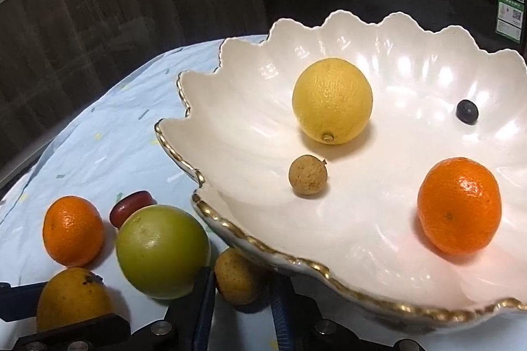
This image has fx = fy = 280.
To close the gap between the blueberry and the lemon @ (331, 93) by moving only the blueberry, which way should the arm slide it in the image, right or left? left
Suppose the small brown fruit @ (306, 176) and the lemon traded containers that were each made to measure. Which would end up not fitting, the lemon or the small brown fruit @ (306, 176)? the lemon
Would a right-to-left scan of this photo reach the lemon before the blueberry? no
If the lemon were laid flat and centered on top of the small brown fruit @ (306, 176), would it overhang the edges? yes
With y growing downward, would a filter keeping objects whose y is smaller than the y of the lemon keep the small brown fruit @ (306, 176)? no
